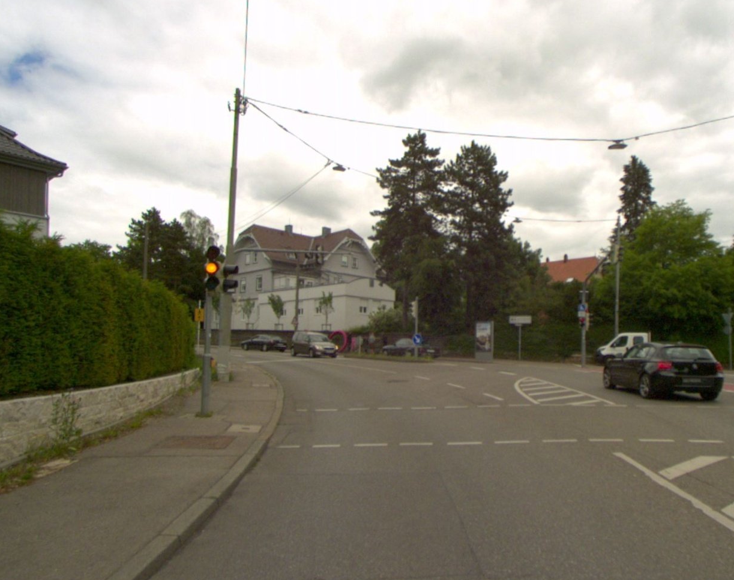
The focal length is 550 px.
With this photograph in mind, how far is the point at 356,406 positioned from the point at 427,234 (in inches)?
1183

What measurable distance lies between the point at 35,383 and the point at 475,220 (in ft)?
113

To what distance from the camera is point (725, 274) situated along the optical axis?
107 ft

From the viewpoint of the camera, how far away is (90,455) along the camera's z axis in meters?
7.66

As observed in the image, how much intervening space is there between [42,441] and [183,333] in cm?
1003

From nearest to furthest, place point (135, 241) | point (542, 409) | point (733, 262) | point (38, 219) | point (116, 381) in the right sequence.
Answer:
point (116, 381) < point (542, 409) < point (38, 219) < point (733, 262) < point (135, 241)

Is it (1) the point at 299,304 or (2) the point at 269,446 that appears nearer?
(2) the point at 269,446

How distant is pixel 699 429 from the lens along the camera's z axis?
29.7 feet

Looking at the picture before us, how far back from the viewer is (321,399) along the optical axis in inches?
590

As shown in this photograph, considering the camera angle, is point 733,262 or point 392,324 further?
point 392,324

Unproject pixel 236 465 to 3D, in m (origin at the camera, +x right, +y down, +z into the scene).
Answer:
(-1.64, 2.30, 7.21)

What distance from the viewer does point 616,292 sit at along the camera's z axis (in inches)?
1388

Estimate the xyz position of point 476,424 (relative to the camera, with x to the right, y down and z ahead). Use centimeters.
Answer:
(214, 256, 999)

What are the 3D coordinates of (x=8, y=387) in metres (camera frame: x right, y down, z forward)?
(-4.34, 1.24, 7.29)

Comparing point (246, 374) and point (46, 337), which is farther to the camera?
point (246, 374)

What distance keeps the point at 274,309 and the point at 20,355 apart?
57.3 metres

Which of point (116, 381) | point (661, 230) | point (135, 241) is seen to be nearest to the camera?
point (116, 381)

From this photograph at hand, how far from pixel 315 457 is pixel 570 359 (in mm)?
32063

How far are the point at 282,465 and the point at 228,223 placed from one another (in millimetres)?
13503

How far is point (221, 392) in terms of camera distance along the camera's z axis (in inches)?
607

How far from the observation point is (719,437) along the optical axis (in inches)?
324

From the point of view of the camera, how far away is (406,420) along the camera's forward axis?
10.7 m

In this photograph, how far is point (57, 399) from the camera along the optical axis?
8.64 meters
